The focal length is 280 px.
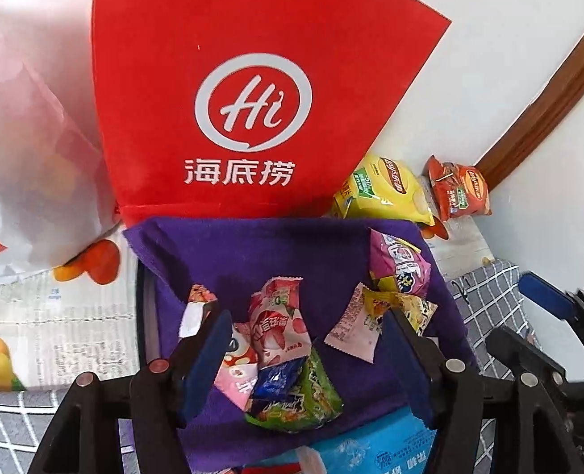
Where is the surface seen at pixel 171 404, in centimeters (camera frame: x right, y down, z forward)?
(-3.5, 4.7, 6.2)

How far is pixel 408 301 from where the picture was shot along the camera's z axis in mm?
223

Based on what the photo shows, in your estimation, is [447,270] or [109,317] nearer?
[109,317]

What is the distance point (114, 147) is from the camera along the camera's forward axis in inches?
6.52

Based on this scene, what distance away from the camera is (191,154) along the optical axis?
199mm

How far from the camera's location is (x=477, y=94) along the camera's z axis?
341 mm

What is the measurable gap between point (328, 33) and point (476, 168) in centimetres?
57.9

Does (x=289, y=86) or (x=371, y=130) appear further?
(x=371, y=130)

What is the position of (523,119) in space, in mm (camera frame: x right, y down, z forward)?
(494, -258, 392)

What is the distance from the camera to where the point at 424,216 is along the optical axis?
39.2 cm

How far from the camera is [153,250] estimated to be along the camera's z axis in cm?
22.0

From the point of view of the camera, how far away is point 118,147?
0.167 meters

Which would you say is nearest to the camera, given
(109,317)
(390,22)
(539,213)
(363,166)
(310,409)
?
(390,22)

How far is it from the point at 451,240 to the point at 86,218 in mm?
523

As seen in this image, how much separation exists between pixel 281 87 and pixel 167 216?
0.155 metres

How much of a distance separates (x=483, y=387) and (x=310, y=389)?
149 millimetres

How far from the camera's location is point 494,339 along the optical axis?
0.350 ft

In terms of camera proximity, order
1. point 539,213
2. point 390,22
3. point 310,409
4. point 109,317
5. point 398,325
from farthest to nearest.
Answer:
point 539,213
point 109,317
point 310,409
point 390,22
point 398,325

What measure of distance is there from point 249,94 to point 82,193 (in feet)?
0.562

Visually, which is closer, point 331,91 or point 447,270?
point 331,91

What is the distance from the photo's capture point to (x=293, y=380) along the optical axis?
0.604 feet

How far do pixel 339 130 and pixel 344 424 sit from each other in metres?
0.244

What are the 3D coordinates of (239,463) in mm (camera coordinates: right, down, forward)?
(-42, 170, 152)
